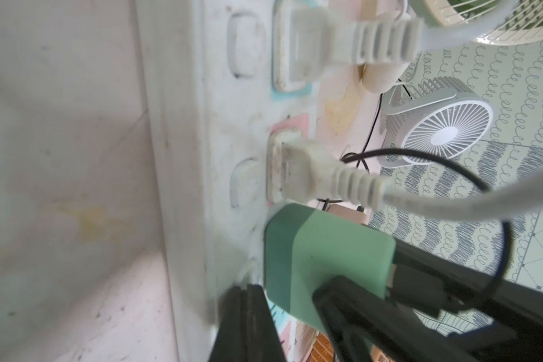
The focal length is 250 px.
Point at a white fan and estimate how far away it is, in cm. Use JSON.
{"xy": [440, 121], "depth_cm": 36.2}
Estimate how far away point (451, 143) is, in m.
0.40
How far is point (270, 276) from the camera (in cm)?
10.6
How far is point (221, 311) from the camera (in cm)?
8.8
